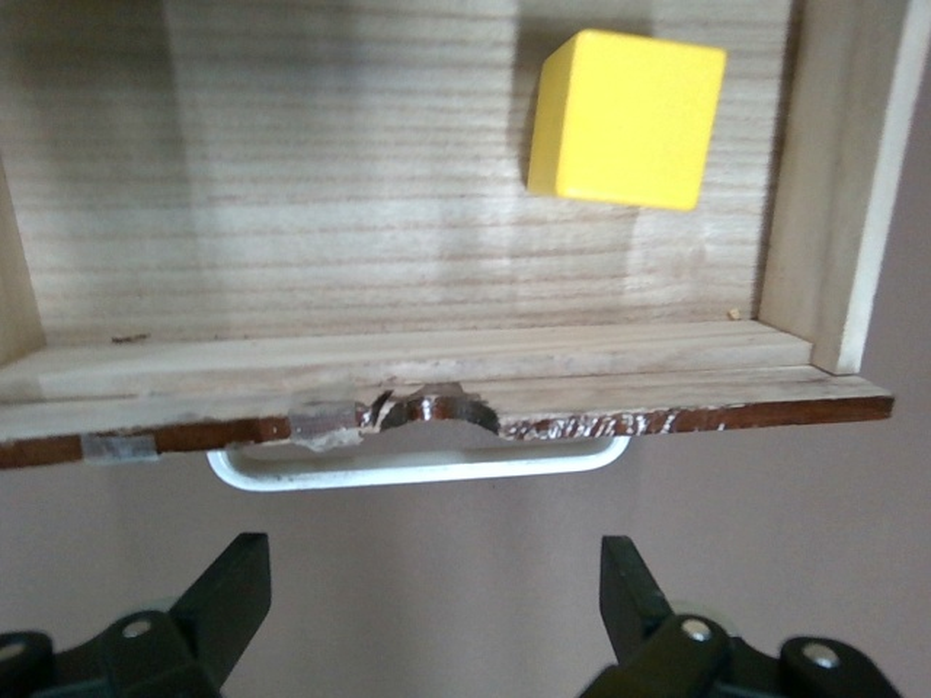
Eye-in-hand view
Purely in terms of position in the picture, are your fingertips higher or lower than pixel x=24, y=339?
Lower

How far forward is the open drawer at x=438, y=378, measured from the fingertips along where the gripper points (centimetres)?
4.4 centimetres

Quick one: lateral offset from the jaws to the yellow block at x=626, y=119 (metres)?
Right 0.059 metres

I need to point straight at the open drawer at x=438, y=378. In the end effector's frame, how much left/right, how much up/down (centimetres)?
Left 0.1 centimetres, up 5.0 centimetres

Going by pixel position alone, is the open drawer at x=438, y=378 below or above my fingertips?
Above

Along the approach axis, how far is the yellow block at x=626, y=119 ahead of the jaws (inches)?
0.9 inches

